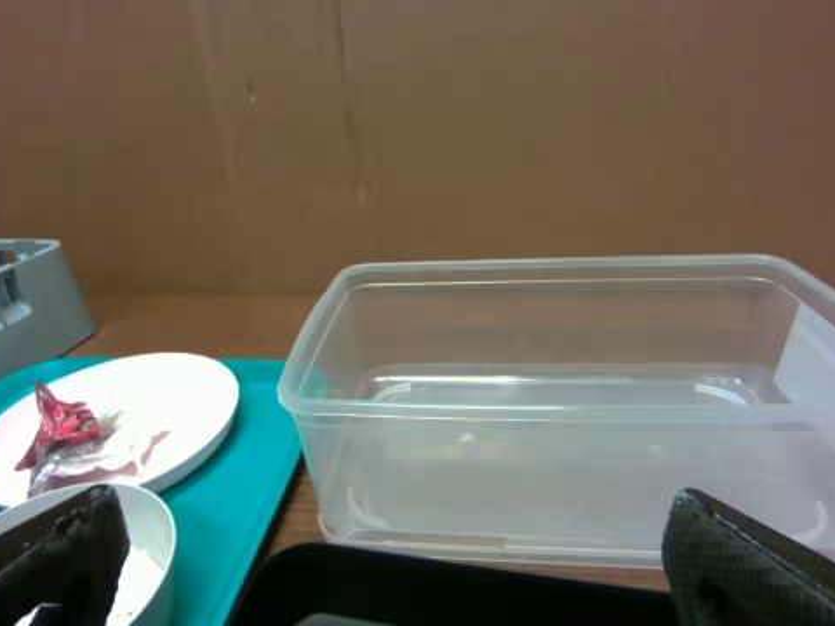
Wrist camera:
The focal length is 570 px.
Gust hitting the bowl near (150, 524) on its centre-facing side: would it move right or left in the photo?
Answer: left
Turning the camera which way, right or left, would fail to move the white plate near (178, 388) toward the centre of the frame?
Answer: right
